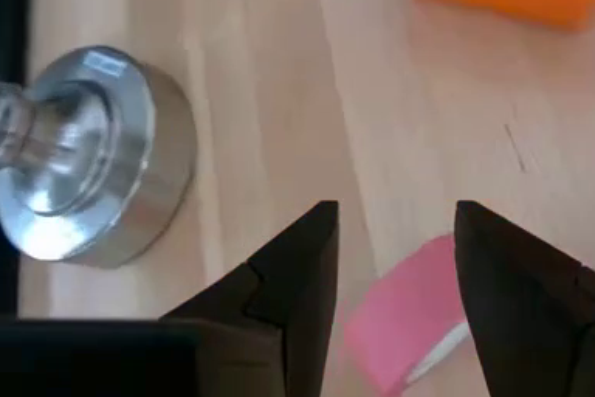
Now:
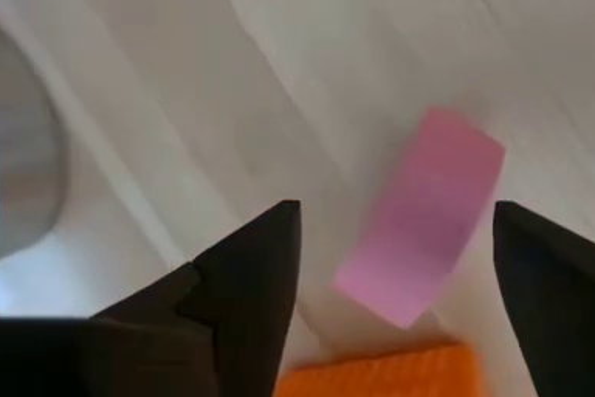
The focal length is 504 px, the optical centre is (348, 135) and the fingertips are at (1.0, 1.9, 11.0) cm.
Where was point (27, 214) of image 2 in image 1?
[127, 240]
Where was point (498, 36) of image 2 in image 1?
[532, 207]
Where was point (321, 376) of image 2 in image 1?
out of view
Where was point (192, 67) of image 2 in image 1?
[301, 171]
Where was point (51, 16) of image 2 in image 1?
[226, 116]
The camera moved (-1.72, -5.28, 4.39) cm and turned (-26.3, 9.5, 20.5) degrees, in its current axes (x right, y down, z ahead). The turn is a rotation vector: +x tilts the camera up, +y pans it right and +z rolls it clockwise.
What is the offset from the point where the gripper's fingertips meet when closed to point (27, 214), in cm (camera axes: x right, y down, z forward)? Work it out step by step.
Same point in image 1: (127, 240)
Lens distortion: small
Corrected for the turn = (127, 240) rotated by (26.3, -9.5, -20.5) degrees = (40, 100)
Parallax in y = 100 - 214 = -114 px
Pixels from centre = 100 - 135 = -35 px
Depth = (focal length · move down - pixels from centre · move ahead) / parallax = (504 · (-5.28) - (-35) · 4.39) / (-114) = (-2661.12 - (-153.65)) / (-114) = -2507.47 / (-114) = 22.0 cm
Right of the camera ≈ -14.2 cm
Down from the camera ≈ 3.5 cm
From the fingertips = (right, down, depth) - fingertips = (-14.2, 3.5, 22.0) - (1.0, 1.9, 11.0) = (-15.2, 1.6, 11.0) cm
Between the fingers? no
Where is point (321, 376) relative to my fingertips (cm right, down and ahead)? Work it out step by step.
Same point in image 1: out of view, so can't triangulate
Estimated depth ≈ 20.4 cm
Right of the camera = (x - centre x) · depth / focal length = (321 - 348) · 20.4 / 504 = -1.1 cm
Down from the camera = (y - centre y) · depth / focal length = (376 - 135) · 20.4 / 504 = 9.8 cm
From the fingertips = (right, down, depth) - fingertips = (-1.1, 9.8, 20.4) - (1.0, 1.9, 11.0) = (-2.1, 7.9, 9.4) cm
Between the fingers? no
